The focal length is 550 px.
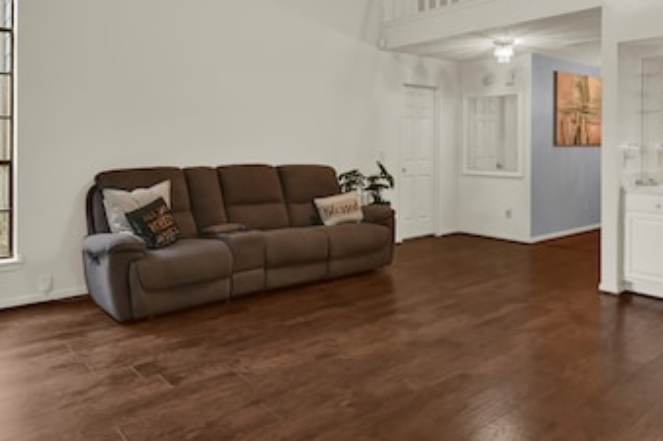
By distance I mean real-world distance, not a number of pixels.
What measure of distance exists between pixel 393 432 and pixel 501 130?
18.9 feet

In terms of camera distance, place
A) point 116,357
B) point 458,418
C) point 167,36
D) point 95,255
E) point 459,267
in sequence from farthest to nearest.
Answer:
point 459,267
point 167,36
point 95,255
point 116,357
point 458,418

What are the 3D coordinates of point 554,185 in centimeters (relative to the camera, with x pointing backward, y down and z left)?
(-744, -50, -288)

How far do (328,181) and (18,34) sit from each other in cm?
312

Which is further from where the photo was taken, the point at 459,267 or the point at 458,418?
the point at 459,267

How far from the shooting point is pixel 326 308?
4217mm

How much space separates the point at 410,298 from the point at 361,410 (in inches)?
76.4

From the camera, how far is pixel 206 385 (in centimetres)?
289

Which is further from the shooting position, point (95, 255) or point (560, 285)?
point (560, 285)

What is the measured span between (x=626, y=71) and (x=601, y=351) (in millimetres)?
2511

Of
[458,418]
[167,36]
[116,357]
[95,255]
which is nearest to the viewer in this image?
[458,418]

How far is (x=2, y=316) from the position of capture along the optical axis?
3.89m

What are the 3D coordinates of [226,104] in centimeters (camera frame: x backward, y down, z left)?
(-519, -113, 102)

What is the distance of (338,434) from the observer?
2458mm

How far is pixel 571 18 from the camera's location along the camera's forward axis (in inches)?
197

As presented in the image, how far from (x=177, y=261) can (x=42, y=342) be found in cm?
96

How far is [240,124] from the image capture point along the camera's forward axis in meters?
5.34

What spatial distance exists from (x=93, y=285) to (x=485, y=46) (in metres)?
4.91

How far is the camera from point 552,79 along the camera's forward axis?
284 inches

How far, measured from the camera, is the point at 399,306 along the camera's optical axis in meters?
4.32

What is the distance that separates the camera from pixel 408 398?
280 centimetres

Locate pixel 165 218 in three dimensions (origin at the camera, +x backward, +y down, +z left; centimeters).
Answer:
(-419, -3, 128)

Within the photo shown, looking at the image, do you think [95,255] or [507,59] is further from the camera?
[507,59]
